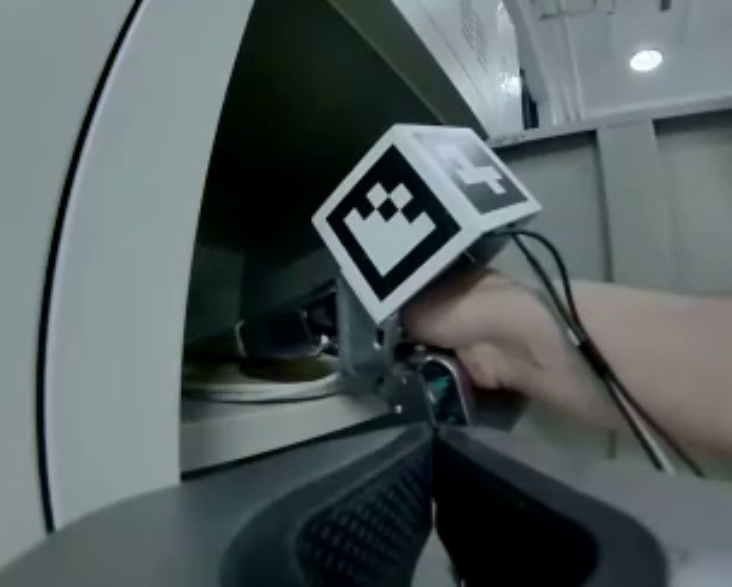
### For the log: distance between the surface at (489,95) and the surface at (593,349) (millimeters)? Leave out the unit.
265

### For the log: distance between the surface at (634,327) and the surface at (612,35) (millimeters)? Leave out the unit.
6016

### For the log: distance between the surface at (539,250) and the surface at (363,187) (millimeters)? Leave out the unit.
180

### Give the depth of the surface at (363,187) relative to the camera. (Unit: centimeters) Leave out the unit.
16.2

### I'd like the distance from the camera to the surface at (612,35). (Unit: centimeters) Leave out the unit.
362.0

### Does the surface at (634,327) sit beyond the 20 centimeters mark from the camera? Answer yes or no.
No.

